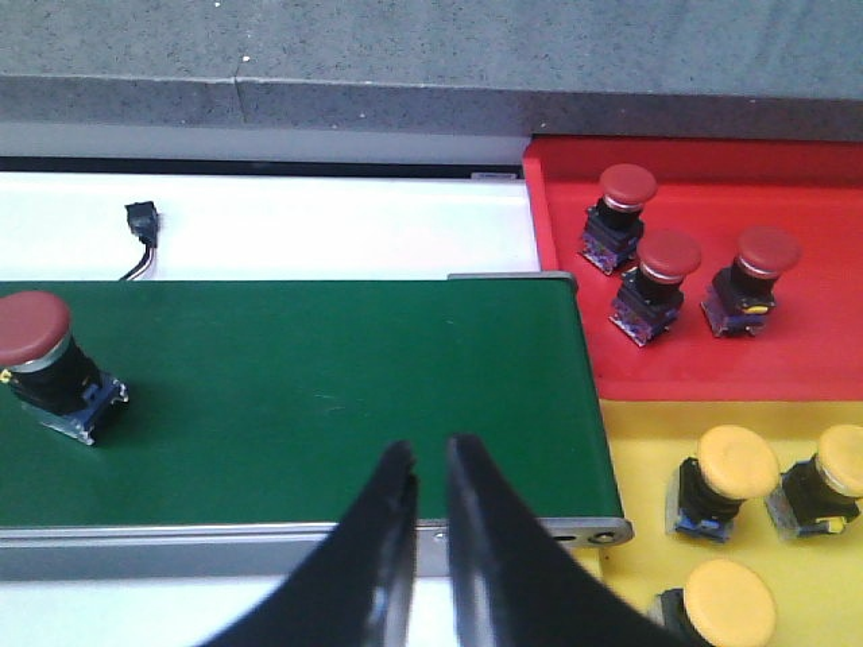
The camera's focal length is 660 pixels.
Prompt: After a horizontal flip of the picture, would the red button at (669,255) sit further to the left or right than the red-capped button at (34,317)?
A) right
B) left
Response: B

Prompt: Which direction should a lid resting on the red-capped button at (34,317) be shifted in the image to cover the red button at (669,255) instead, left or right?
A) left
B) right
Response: B

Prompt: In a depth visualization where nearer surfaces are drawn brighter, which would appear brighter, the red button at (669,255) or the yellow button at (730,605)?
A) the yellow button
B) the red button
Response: A

